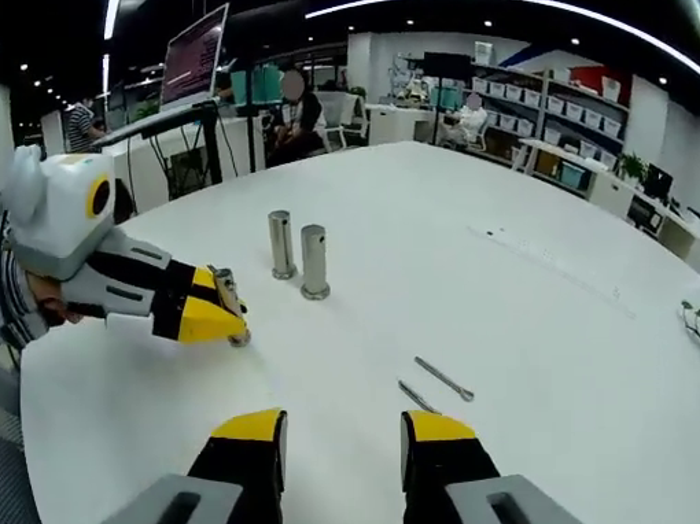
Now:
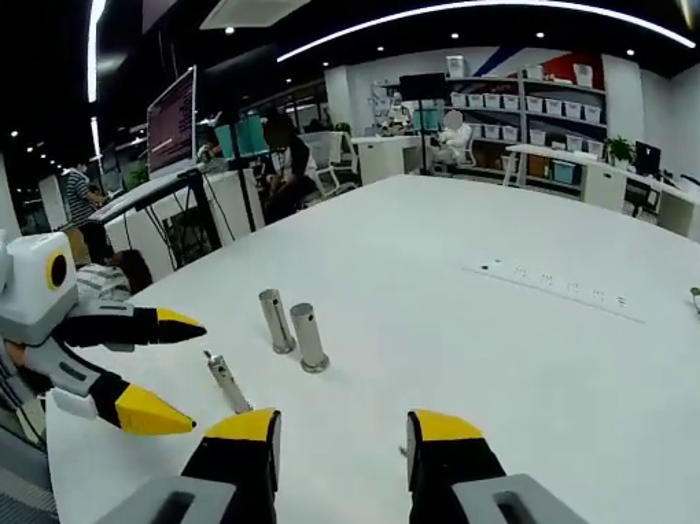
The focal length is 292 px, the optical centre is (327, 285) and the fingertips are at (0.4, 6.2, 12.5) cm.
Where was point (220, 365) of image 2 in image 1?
[227, 278]
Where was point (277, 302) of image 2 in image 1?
[286, 224]
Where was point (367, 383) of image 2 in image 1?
[365, 319]
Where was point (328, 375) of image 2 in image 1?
[328, 303]
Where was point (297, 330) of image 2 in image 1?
[305, 252]
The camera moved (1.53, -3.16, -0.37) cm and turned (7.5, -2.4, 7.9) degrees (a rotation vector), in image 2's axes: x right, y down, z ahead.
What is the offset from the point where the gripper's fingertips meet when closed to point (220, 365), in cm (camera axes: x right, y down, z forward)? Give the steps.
In image 1: (227, 278)
Lens distortion: too large to triangulate
Estimated depth ~ 19.5 cm
Right of the camera ~ -7.8 cm
Down from the camera ~ 5.8 cm
Offset = (right, down, depth) - fingertips = (-7.8, 5.8, 19.5) - (0.4, 6.2, 12.5) = (-8.2, -0.4, 7.0) cm
Would the fingertips close on that exact spot? no
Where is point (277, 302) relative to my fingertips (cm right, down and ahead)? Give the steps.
In image 1: (286, 224)
Lens distortion: small
Corrected for the turn = (286, 224) rotated by (-7.5, 2.4, -7.9) degrees = (294, 268)
Parallax in y = 268 - 302 = -34 px
Pixels from centre = 268 - 285 = -17 px
Depth = (focal length * move down - pixels from centre * move ahead) / parallax = (292 * (-3.16) - (-17) * (-0.37)) / (-34) = (-922.72 - 6.29) / (-34) = -929.01 / (-34) = 27.3 cm
Right of the camera = (x - centre x) * depth / focal length = (277 - 327) * 27.3 / 292 = -4.7 cm
Down from the camera = (y - centre y) * depth / focal length = (302 - 285) * 27.3 / 292 = 1.6 cm
Offset = (right, down, depth) - fingertips = (-4.7, 1.6, 27.3) - (0.4, 6.2, 12.5) = (-5.1, -4.6, 14.8) cm
Would the fingertips close on that exact spot? no
